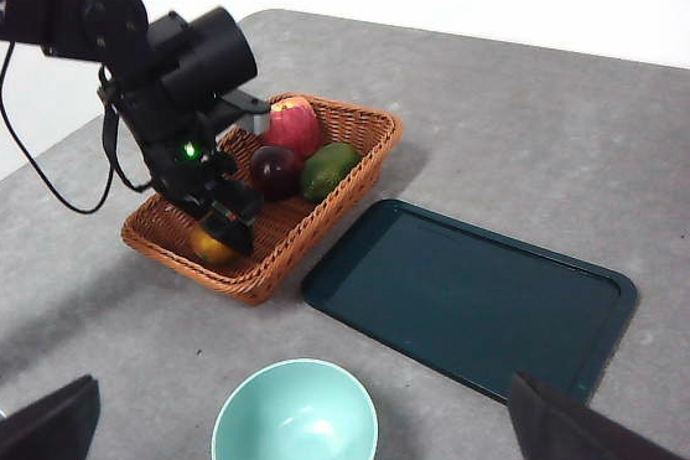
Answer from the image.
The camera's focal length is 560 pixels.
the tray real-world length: 27.0 cm
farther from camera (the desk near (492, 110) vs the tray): the desk
